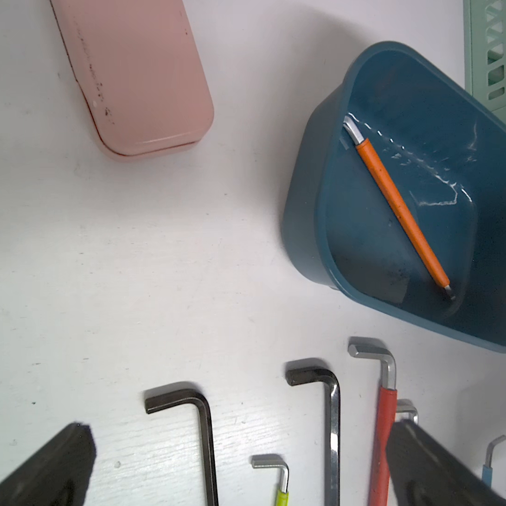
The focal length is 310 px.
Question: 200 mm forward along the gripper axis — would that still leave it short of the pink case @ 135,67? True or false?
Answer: false

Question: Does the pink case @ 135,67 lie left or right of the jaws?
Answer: left

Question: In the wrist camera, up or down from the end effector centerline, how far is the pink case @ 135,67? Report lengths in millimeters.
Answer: up 99 mm

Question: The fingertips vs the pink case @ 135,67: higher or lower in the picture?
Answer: lower

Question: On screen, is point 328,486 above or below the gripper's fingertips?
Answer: below

